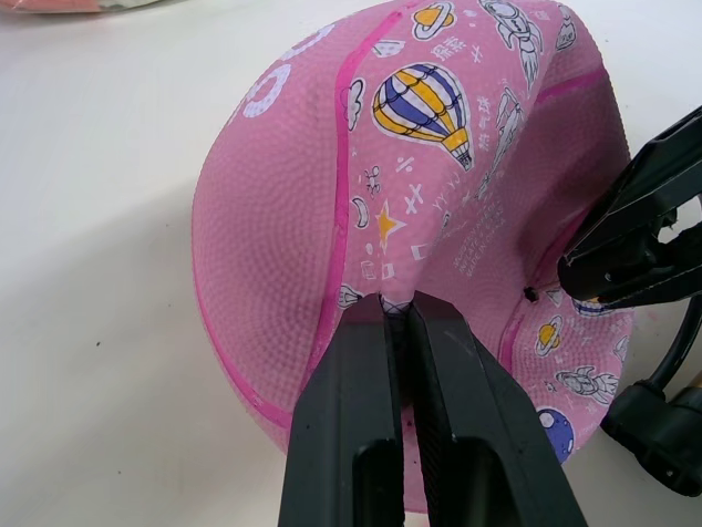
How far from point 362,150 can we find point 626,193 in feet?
0.282

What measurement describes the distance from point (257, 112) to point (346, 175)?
0.111 feet

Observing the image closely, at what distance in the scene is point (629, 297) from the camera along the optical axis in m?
0.137

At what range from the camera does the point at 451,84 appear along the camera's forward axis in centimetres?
9.3

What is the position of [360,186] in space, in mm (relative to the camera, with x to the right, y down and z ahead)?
(2, -17, 97)

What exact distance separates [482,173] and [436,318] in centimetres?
3.6

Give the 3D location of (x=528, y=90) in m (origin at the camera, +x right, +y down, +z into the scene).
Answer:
(0.043, -0.042, 0.104)

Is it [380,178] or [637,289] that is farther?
[637,289]

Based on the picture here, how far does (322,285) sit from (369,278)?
0.016 meters

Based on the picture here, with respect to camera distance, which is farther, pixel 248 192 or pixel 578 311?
pixel 578 311

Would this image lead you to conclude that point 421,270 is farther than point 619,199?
No

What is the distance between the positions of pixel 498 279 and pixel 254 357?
0.089 meters

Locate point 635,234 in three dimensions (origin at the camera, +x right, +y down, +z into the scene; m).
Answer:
(0.085, -0.009, 0.129)

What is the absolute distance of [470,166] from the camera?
9.2cm

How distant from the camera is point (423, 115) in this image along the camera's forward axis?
9.0 centimetres

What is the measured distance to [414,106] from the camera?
9.1 cm

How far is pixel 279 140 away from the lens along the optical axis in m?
0.108

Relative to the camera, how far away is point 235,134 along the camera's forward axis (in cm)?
11.9

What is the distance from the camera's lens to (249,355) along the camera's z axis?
4.50 inches

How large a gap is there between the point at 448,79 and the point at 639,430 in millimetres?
197

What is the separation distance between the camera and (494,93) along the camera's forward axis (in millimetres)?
96
